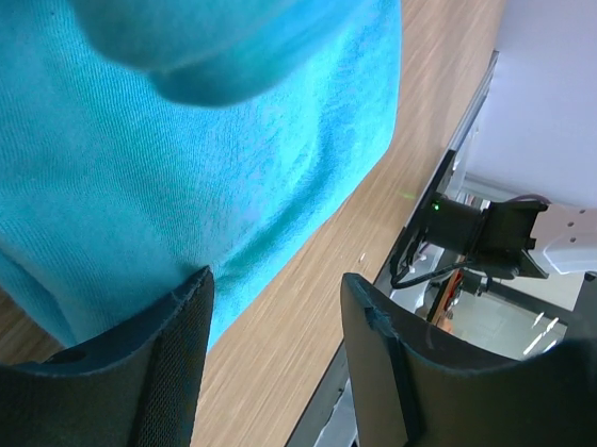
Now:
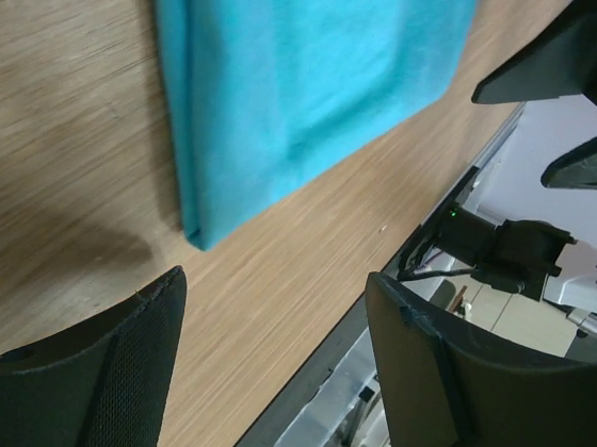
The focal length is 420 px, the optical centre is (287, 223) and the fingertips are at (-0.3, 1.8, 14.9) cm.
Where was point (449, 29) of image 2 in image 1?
[375, 94]
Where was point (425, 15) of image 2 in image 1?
[344, 94]
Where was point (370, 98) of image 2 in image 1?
[299, 202]
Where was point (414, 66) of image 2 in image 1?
[343, 148]
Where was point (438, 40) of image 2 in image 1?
[366, 111]
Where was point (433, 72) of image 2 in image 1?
[368, 143]
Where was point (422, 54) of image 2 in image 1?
[350, 133]
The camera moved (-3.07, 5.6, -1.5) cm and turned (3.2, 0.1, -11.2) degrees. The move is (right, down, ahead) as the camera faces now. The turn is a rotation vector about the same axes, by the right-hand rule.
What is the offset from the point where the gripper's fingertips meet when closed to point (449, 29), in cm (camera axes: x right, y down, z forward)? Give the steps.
In image 1: (375, 94)
Lens distortion: small
Corrected for the turn = (375, 94) rotated by (-3.2, -0.1, 11.2) degrees = (394, 138)
Disparity in y = 138 - 29 = 109 px
Pixels from centre = 138 - 223 = -85 px
Depth = (focal length * move down - pixels from centre * move ahead) / disparity = (420 * 5.6 - (-85) * (-1.5)) / 109 = (2352 - 127.5) / 109 = 2224.5 / 109 = 20.4 cm
Right of the camera ≈ 7.9 cm
Down from the camera ≈ -9.6 cm
From the fingertips = (right, down, depth) - fingertips = (7.9, -9.6, 20.4) - (-0.3, 1.8, 14.9) = (8.2, -11.4, 5.5) cm
Would the fingertips close on that exact spot? no
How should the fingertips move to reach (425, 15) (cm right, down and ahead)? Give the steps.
In image 1: (344, 94)
Lens distortion: small
Corrected for the turn = (344, 94) rotated by (-3.2, -0.1, 11.2) degrees = (364, 132)
Disparity in y = 132 - 15 = 117 px
Pixels from centre = 132 - 223 = -91 px
Depth = (focal length * move down - pixels from centre * move ahead) / disparity = (420 * 5.6 - (-91) * (-1.5)) / 117 = (2352 - 136.5) / 117 = 2215.5 / 117 = 18.9 cm
Right of the camera ≈ 6.3 cm
Down from the camera ≈ -9.5 cm
From the fingertips = (right, down, depth) - fingertips = (6.3, -9.5, 18.9) - (-0.3, 1.8, 14.9) = (6.6, -11.3, 4.0) cm
Would the fingertips close on that exact spot? no
